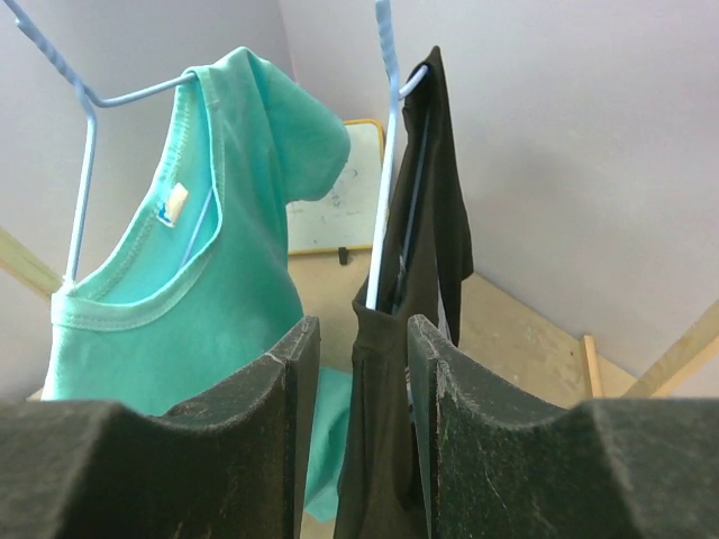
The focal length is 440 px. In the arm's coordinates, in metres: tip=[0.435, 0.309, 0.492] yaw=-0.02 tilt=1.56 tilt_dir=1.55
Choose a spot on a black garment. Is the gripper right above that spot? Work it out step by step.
Black garment: pixel (373, 437)
Where the gripper would land: (378, 389)
Gap right in the picture ≈ -0.005 m
Gap up in the picture ≈ -0.014 m
Picture right, in the arm's axes = (cos(yaw), sin(yaw)) = (cos(-0.02), sin(-0.02)) = (1.000, -0.020)
Picture up, in the arm's axes = (-sin(yaw), cos(yaw)) = (0.020, 1.000)
Move = gap right × picture right + gap up × picture up = -0.005 × (1.000, -0.020) + (-0.014) × (0.020, 1.000) = (-0.005, -0.014) m
Goal = tip + move = (0.435, 0.309) + (-0.005, -0.014) = (0.430, 0.295) m
Length of the move = √((-0.005)² + (-0.014)²) = 0.015 m
Lined up (within 0.02 m)? 0.015 < 0.02, so yes
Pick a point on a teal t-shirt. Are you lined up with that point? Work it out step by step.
Teal t-shirt: pixel (188, 300)
Where the gripper would land: (378, 389)
Gap right in the picture ≈ -0.132 m
Gap up in the picture ≈ 0.090 m
Picture right, in the arm's axes = (cos(yaw), sin(yaw)) = (cos(-0.02), sin(-0.02)) = (1.000, -0.020)
Picture up, in the arm's axes = (-sin(yaw), cos(yaw)) = (0.020, 1.000)
Move = gap right × picture right + gap up × picture up = -0.132 × (1.000, -0.020) + 0.090 × (0.020, 1.000) = (-0.130, 0.093) m
Goal = tip + move = (0.435, 0.309) + (-0.130, 0.093) = (0.305, 0.402) m
Length of the move = √((-0.130)² + 0.093²) = 0.160 m
Lined up (within 0.02 m)? 0.160 ≥ 0.02, so no
